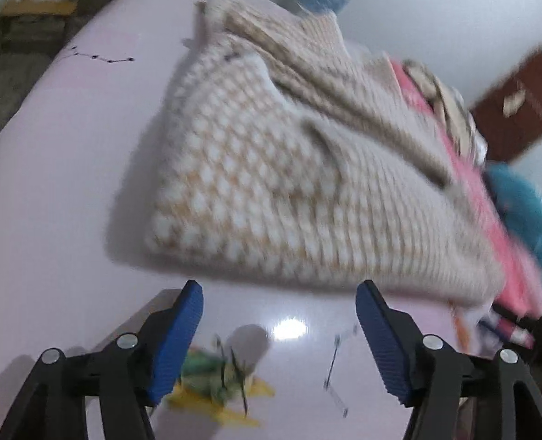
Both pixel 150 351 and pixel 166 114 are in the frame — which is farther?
pixel 166 114

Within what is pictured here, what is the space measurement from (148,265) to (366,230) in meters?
0.12

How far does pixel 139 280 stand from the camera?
0.12 m

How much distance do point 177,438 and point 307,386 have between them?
0.248ft

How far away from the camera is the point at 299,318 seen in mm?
152

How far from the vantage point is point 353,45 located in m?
0.50

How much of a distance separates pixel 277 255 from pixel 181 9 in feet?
1.05

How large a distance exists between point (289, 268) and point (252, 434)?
3.40 inches

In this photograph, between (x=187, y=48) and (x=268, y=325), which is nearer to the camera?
(x=268, y=325)

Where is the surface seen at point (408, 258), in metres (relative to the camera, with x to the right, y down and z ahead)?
(0.092, 0.026, 0.173)

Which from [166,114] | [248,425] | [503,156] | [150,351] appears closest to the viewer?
[150,351]

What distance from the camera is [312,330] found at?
0.502ft

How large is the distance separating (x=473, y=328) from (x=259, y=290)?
0.966 ft

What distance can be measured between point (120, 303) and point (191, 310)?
0.126 feet

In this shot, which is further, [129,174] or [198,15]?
[198,15]

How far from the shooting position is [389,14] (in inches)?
54.20

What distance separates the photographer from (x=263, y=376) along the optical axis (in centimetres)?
12.5

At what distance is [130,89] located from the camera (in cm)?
16.5

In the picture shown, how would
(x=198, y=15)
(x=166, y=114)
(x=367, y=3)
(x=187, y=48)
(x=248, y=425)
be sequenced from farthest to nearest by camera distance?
(x=367, y=3)
(x=198, y=15)
(x=187, y=48)
(x=166, y=114)
(x=248, y=425)

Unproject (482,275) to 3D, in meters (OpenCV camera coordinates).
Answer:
(0.257, 0.069, 0.268)

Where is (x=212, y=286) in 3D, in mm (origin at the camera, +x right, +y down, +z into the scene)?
(-29, 33, 135)

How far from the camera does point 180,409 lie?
9.7 centimetres

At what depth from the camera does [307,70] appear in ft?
0.78
